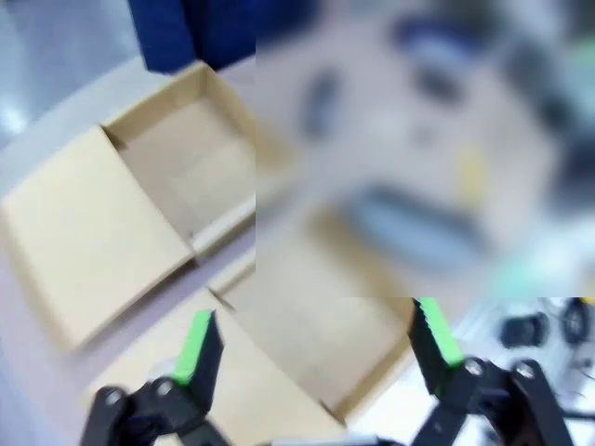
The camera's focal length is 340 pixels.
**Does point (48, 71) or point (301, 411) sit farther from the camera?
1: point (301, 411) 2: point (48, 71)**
2

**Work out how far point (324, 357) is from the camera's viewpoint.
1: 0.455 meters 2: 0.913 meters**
1

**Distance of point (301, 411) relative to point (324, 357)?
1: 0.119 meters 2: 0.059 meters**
1

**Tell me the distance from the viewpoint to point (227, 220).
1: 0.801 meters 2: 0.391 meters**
2

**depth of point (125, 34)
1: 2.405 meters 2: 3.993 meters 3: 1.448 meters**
3

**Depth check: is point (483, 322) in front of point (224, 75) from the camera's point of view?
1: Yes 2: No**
2

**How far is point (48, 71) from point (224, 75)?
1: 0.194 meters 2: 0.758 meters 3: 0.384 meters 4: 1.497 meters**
4

